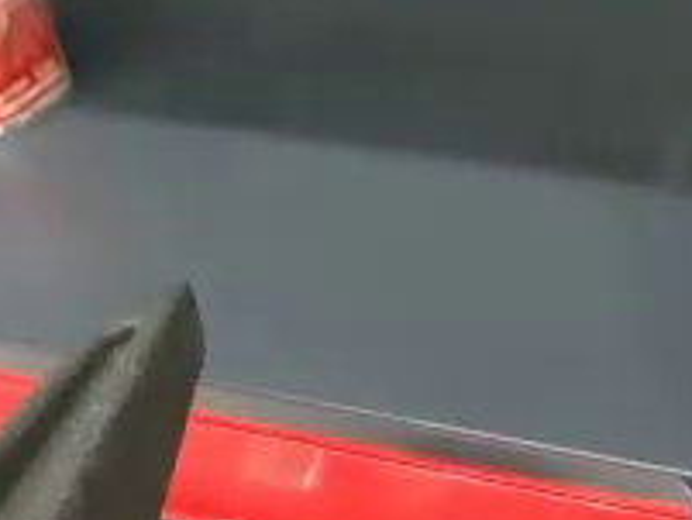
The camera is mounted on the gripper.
* **closer: the surface at <49, 53> or the surface at <414, 297>:** the surface at <414, 297>
* **the surface at <487, 208> z-depth:** 0.410 metres
* **the surface at <487, 208>–the surface at <304, 260> distance:** 0.068 metres
* **sensor-to-surface at <225, 105> distance:** 0.492 metres
* **the surface at <604, 139> z distance from camera:** 0.438 metres
* **the surface at <652, 428> vs the surface at <304, 260> nearer camera:** the surface at <652, 428>
